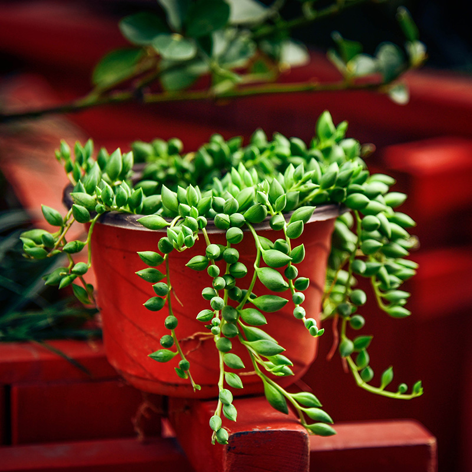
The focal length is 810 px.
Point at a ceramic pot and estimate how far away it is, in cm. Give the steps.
Pixel: (189, 287)
Edges: (100, 310), (321, 295)
Apparent size = √((321 - 100)² + (310 - 295)²) = 222 px
Actual size ≈ 11.2 cm
Distance from the camera = focal length · actual size / apparent size = 810 · 11.2 / 222 = 40.9 cm
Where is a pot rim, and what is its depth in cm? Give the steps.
Pixel: (211, 228)
Edges: (62, 202), (348, 209)
Apparent size = √((348 - 62)² + (209 - 202)²) = 286 px
Actual size ≈ 13.8 cm
Distance from the camera = focal length · actual size / apparent size = 810 · 13.8 / 286 = 39.1 cm
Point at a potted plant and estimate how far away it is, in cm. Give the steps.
Pixel: (233, 262)
Edges: (21, 238), (413, 274)
Apparent size = √((413 - 21)² + (274 - 238)²) = 394 px
Actual size ≈ 19.5 cm
Distance from the camera = focal length · actual size / apparent size = 810 · 19.5 / 394 = 40.1 cm
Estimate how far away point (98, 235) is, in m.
0.412
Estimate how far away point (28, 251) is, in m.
0.388
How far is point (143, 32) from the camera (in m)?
0.504
